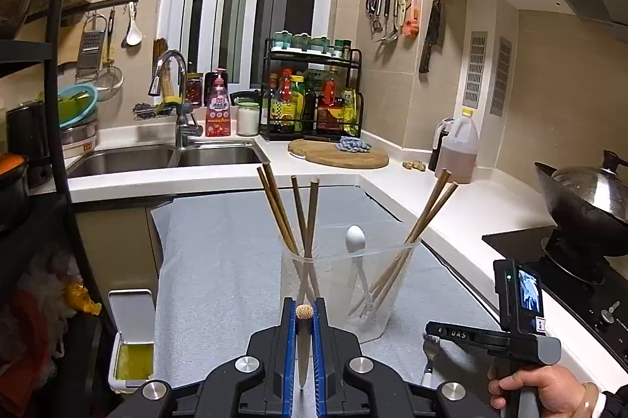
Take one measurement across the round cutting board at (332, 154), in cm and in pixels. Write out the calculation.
Real span ~ 33.4 cm
Endpoints: (288, 148), (388, 162)
Span in pixels = sqrt((388 - 288)**2 + (162 - 148)**2) = 101 px
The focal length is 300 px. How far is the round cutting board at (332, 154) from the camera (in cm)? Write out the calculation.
Distance = focal length * real span / span in pixels = 300 * 33.4 / 101 = 99.2 cm
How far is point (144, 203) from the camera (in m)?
0.683
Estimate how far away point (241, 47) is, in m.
1.126
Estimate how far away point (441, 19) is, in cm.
75.4
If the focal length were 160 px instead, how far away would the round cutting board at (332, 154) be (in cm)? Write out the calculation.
Distance = focal length * real span / span in pixels = 160 * 33.4 / 101 = 52.9 cm
